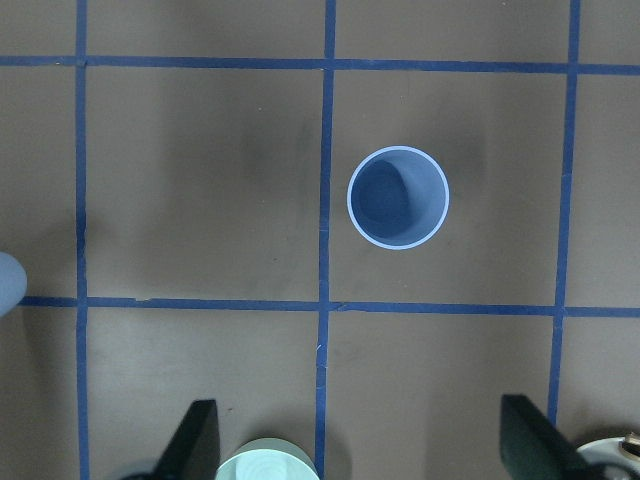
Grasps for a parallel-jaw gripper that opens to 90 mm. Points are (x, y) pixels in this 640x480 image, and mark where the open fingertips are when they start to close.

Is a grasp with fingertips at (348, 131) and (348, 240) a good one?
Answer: No

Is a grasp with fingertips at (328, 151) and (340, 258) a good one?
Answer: No

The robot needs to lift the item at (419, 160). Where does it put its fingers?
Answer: [[392, 143], [393, 252]]

